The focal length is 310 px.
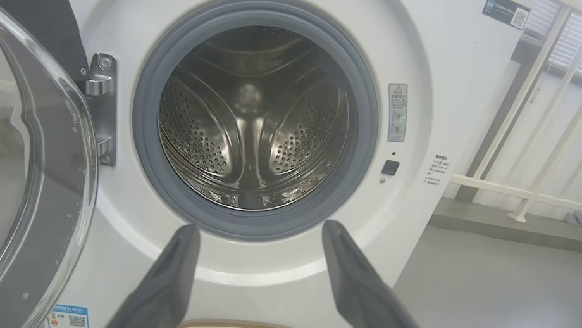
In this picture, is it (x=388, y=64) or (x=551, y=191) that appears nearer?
(x=388, y=64)

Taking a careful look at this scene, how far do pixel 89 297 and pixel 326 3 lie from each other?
529mm

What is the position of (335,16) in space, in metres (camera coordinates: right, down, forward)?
(0.050, -0.168, 0.365)

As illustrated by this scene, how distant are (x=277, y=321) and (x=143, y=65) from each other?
0.452 metres

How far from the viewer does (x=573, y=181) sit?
1.456m

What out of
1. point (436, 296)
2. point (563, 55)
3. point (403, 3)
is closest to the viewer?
point (403, 3)

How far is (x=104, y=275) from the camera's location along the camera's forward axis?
43.7 centimetres

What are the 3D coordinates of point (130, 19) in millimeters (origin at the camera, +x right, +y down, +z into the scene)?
(-174, -158, 330)

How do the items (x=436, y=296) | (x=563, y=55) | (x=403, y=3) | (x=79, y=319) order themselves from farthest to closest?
(x=563, y=55) → (x=436, y=296) → (x=79, y=319) → (x=403, y=3)

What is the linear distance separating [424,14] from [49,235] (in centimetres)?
45.9

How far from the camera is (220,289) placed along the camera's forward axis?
1.587ft

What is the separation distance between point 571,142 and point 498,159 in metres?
0.286

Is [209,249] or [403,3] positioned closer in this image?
[403,3]

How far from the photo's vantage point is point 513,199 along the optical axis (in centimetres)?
152.7

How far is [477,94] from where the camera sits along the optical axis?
422mm

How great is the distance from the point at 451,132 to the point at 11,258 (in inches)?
20.50

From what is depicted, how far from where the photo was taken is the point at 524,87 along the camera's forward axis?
1291 mm

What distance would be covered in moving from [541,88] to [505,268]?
728 millimetres

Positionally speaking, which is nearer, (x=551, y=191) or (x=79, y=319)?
(x=79, y=319)

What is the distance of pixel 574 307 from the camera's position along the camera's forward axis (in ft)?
3.541

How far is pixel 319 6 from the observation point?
35.8 cm

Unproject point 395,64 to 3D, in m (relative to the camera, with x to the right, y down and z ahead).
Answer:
(0.129, -0.123, 0.401)

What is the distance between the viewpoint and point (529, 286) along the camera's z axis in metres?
1.136
